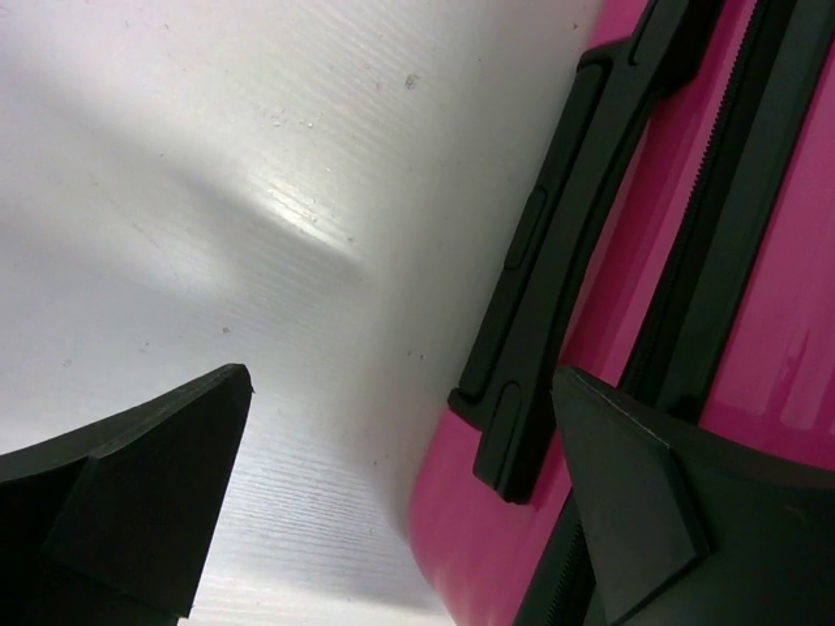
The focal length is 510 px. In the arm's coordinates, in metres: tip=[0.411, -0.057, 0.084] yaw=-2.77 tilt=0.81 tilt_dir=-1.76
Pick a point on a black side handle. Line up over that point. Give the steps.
Black side handle: at (548, 261)
Going straight down, the gripper lands at: (314, 320)
Error right in the picture ≈ 0.080 m
Error up in the picture ≈ 0.026 m
Picture right, in the arm's axes = (cos(yaw), sin(yaw)) = (cos(-2.77), sin(-2.77)) = (-0.932, -0.363)
Picture up, in the arm's axes = (-sin(yaw), cos(yaw)) = (0.363, -0.932)
Move = error right · picture right + error up · picture up = 0.080 · (-0.932, -0.363) + 0.026 · (0.363, -0.932) = (-0.065, -0.053) m
Target = tip + move = (0.411, -0.057) + (-0.065, -0.053) = (0.346, -0.110) m
Length of the move = √((-0.065)² + (-0.053)²) = 0.084 m
Lined up already (within 0.02 m)? 0.084 ≥ 0.02, so no
